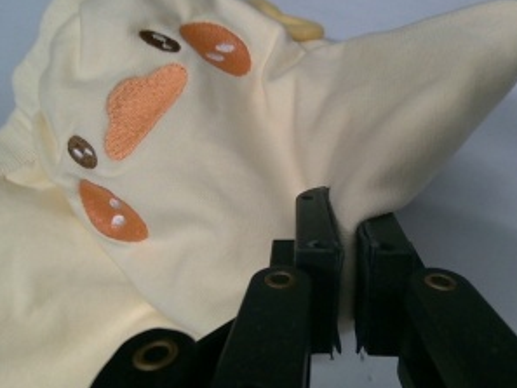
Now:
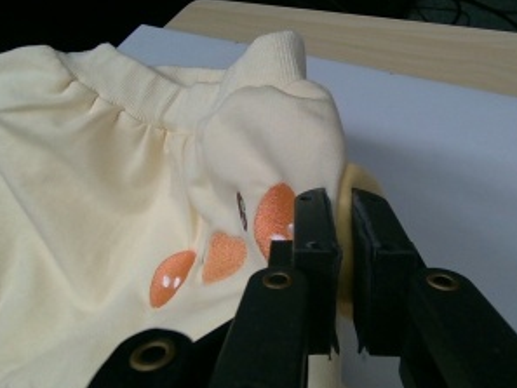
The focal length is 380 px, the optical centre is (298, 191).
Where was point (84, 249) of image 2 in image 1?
out of view
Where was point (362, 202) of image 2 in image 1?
on the gripper
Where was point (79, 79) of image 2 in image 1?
out of view
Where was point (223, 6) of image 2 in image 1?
out of view
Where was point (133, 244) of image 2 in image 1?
out of view
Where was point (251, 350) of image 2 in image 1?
on the gripper
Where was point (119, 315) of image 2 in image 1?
out of view
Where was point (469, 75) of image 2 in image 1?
out of view
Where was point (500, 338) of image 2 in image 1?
on the gripper
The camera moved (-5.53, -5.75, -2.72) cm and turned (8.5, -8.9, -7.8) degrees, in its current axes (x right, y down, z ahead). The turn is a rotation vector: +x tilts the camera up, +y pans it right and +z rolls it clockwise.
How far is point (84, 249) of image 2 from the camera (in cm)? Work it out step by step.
Same point in image 1: out of view, so can't triangulate
Depth: about 20.8 cm
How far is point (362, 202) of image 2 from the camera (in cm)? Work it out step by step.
Same point in image 1: it moves with the camera, so can't triangulate
Depth: about 9.3 cm
